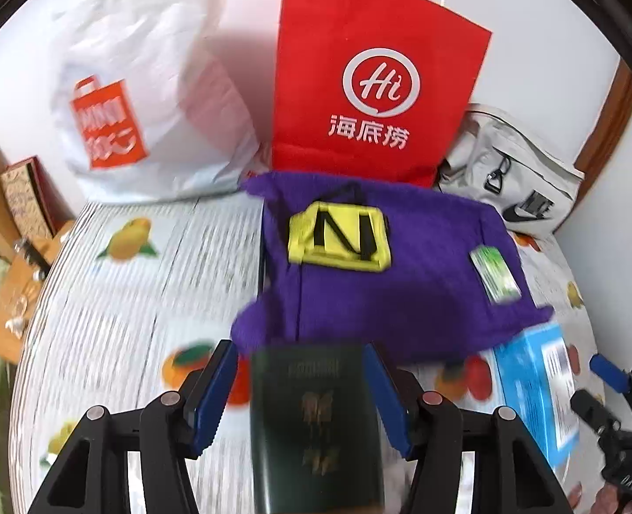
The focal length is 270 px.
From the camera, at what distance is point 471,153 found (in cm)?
33.1

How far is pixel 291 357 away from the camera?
15.5cm

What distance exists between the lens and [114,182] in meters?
0.24

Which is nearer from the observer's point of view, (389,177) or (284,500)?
(284,500)

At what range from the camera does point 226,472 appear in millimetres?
147

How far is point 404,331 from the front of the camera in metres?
0.24

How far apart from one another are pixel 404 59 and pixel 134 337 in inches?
15.00

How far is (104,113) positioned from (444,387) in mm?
408

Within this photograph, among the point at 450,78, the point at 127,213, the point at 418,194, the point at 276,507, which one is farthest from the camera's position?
the point at 418,194

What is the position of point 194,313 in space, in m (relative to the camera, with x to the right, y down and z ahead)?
(-0.109, 0.050, 0.222)

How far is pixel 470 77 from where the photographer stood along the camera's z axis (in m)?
0.22

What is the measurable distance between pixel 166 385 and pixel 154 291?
0.09m

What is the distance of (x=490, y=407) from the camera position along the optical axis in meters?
0.21

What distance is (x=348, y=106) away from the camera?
0.883 feet

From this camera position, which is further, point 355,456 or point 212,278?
point 212,278

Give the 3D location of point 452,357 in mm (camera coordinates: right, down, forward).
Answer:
(138, 97, 232)

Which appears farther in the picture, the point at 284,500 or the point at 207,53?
the point at 207,53

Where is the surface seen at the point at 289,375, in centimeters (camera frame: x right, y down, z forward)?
(-1.6, 7.0, 14.8)

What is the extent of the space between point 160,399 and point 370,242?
0.787 feet

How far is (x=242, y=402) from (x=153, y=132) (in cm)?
24.5

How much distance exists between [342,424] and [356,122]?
29.6 centimetres

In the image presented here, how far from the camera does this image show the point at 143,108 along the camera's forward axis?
16.9 cm

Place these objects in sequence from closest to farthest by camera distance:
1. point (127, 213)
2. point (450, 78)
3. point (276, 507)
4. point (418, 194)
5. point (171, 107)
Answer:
point (276, 507) → point (171, 107) → point (450, 78) → point (127, 213) → point (418, 194)
